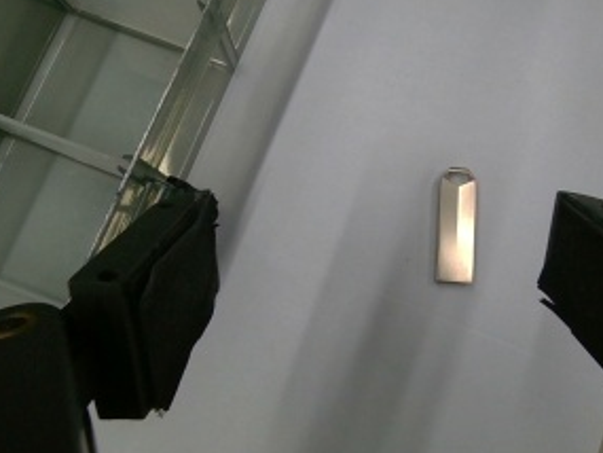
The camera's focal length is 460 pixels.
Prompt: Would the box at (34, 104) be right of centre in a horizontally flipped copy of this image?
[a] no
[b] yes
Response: [b]

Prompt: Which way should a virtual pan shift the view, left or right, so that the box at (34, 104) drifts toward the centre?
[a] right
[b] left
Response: [b]

